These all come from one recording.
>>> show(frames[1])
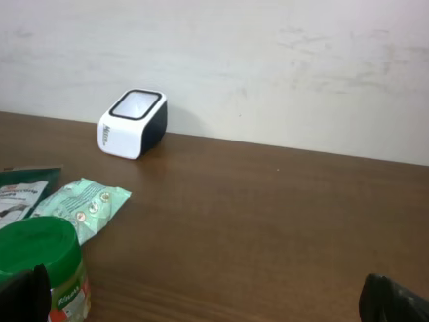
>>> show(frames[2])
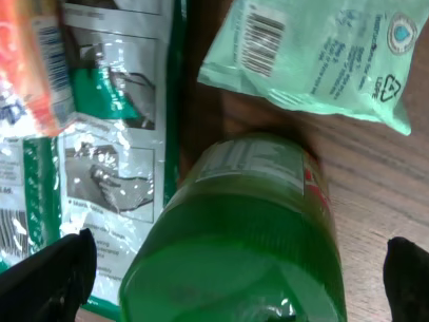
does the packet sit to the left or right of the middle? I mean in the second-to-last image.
left
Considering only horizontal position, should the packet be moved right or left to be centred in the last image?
left
